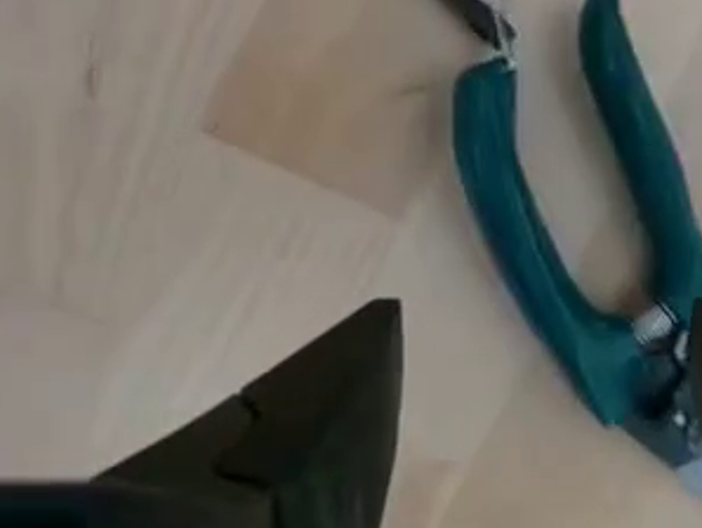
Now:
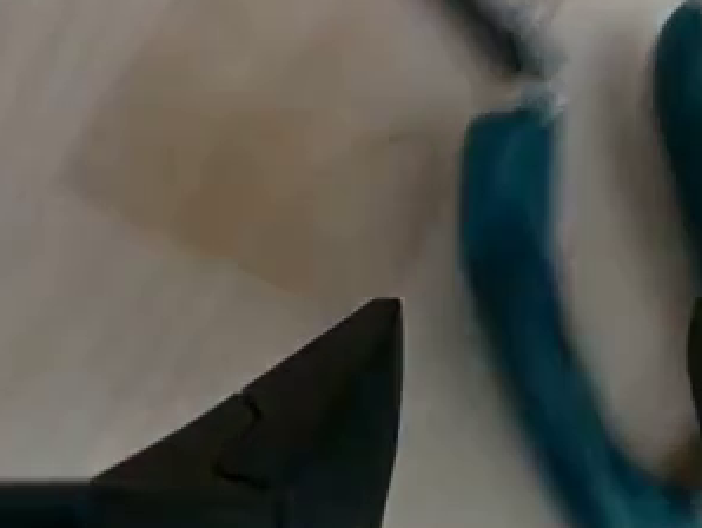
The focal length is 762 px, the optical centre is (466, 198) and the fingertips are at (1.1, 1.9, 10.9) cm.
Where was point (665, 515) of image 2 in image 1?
[611, 332]
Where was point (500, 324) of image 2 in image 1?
[485, 205]
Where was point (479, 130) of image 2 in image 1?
[464, 83]
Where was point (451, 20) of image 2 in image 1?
[439, 5]
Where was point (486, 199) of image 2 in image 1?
[471, 129]
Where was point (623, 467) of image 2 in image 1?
[581, 308]
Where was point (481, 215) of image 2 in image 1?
[468, 141]
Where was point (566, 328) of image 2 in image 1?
[535, 217]
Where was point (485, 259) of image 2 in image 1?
[473, 169]
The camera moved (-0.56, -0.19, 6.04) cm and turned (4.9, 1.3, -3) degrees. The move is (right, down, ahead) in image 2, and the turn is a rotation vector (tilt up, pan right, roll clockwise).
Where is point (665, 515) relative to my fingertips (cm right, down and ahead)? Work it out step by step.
Same point in image 1: (611, 332)
Lens distortion: small
Corrected for the turn = (611, 332) rotated by (-4.9, -1.3, 3) degrees = (587, 407)
Disparity in y = 407 - 515 = -108 px
Pixels from centre = 407 - 198 = 209 px
Depth = (focal length * move down - pixels from centre * move ahead) / disparity = (762 * (-0.19) - 209 * 6.04) / (-108) = (-144.78 - 1262.36) / (-108) = -1407.14 / (-108) = 13.0 cm
Right of the camera = (x - centre x) * depth / focal length = (665 - 466) * 13.0 / 762 = 3.4 cm
Down from the camera = (y - centre y) * depth / focal length = (515 - 198) * 13.0 / 762 = 5.4 cm
From the fingertips = (right, down, depth) - fingertips = (3.4, 5.4, 13.0) - (1.1, 1.9, 10.9) = (2.3, 3.5, 2.1) cm
Is that point where the fingertips would close? no
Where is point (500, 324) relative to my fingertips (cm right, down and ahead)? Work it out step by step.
Same point in image 1: (485, 205)
Lens distortion: small
Corrected for the turn = (485, 205) rotated by (-4.9, -1.3, 3) degrees = (466, 271)
Disparity in y = 271 - 324 = -53 px
Pixels from centre = 271 - 198 = 73 px
Depth = (focal length * move down - pixels from centre * move ahead) / disparity = (762 * (-0.19) - 73 * 6.04) / (-53) = (-144.78 - 440.92) / (-53) = -585.7 / (-53) = 11.1 cm
Right of the camera = (x - centre x) * depth / focal length = (500 - 466) * 11.1 / 762 = 0.5 cm
Down from the camera = (y - centre y) * depth / focal length = (324 - 198) * 11.1 / 762 = 1.8 cm
From the fingertips = (right, down, depth) - fingertips = (0.5, 1.8, 11.1) - (1.1, 1.9, 10.9) = (-0.6, -0.1, 0.2) cm
Is that point where the fingertips would close? yes
